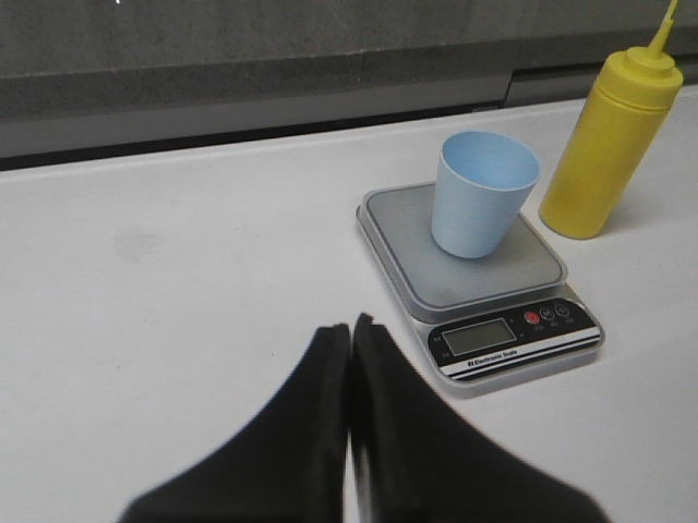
Q1. Does the width of the cup fall short of 32 mm?
A1. no

Q2. Keeping the cup where it is, which way must the bottle be moved to reach it, right or left?
A2. left

Q3. Moving the bottle toward the scale at column 497, row 320: is that a move to the left or to the right in this view?
A3. left

Q4. Compared with the bottle, is the scale at column 497, row 320 down or up in the picture?
A4. down

Q5. can you tell me if the cup is down or up from the bottle in the picture?
A5. down

